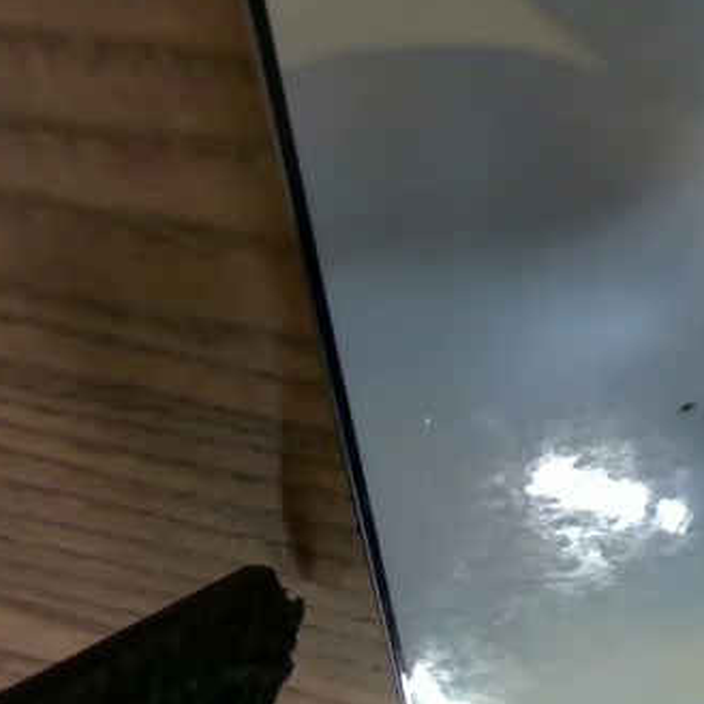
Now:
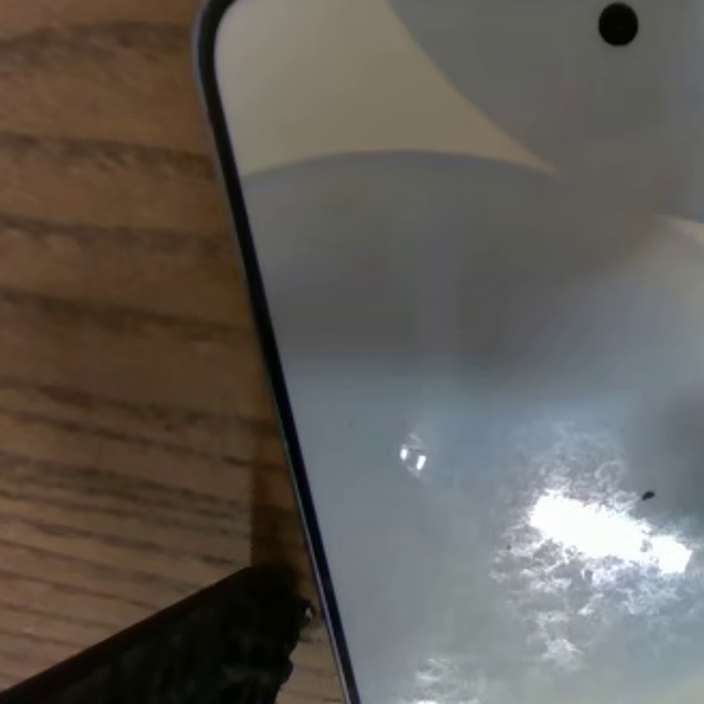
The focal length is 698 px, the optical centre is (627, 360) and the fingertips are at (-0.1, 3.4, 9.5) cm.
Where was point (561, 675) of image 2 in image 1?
[594, 591]
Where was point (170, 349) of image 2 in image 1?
[204, 260]
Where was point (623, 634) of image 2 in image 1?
[656, 550]
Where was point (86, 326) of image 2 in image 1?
[121, 235]
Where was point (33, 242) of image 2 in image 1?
[67, 148]
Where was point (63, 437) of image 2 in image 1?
[99, 350]
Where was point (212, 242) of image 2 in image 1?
[249, 148]
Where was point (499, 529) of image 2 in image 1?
[536, 441]
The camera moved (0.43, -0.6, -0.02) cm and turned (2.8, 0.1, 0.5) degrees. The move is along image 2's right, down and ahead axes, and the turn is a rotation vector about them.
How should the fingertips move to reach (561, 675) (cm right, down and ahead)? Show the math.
Same point in image 1: (594, 591)
Lens distortion: small
Corrected for the turn = (594, 591) rotated by (-2.8, -0.1, -0.5) degrees = (594, 630)
Disparity in y = 630 - 675 = -45 px
Pixels from centre = 630 - 360 = 270 px
Depth = (focal length * move down - pixels from centre * move ahead) / disparity = (698 * (-0.6) - 270 * (-0.02)) / (-45) = (-418.8 - (-5.4)) / (-45) = -413.4 / (-45) = 9.2 cm
Right of the camera = (x - centre x) * depth / focal length = (561 - 627) * 9.2 / 698 = -0.9 cm
Down from the camera = (y - centre y) * depth / focal length = (675 - 360) * 9.2 / 698 = 4.2 cm
Offset = (right, down, depth) - fingertips = (-0.9, 4.2, 9.2) - (-0.1, 3.4, 9.5) = (-0.8, 0.8, -0.3) cm
Between the fingers? yes
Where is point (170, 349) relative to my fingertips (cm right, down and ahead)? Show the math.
Same point in image 1: (204, 260)
Lens distortion: small
Corrected for the turn = (204, 260) rotated by (-2.8, -0.1, -0.5) degrees = (204, 298)
Disparity in y = 298 - 349 = -51 px
Pixels from centre = 298 - 360 = -62 px
Depth = (focal length * move down - pixels from centre * move ahead) / disparity = (698 * (-0.6) - (-62) * (-0.02)) / (-51) = (-418.8 - 1.24) / (-51) = -420.04 / (-51) = 8.2 cm
Right of the camera = (x - centre x) * depth / focal length = (170 - 627) * 8.2 / 698 = -5.4 cm
Down from the camera = (y - centre y) * depth / focal length = (349 - 360) * 8.2 / 698 = -0.1 cm
Offset = (right, down, depth) - fingertips = (-5.4, -0.1, 8.2) - (-0.1, 3.4, 9.5) = (-5.3, -3.5, -1.3) cm
Between the fingers? no
